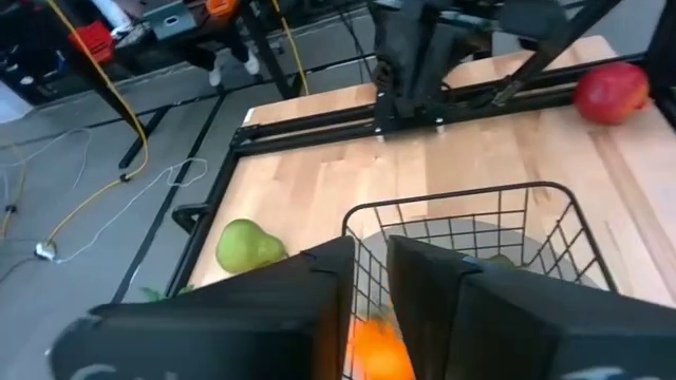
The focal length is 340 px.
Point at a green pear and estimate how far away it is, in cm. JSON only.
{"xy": [249, 248], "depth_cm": 51.7}
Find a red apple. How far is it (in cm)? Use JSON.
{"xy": [614, 88], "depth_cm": 46.2}
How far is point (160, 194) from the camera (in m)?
2.800
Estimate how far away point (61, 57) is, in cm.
246.0
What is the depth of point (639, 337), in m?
0.040
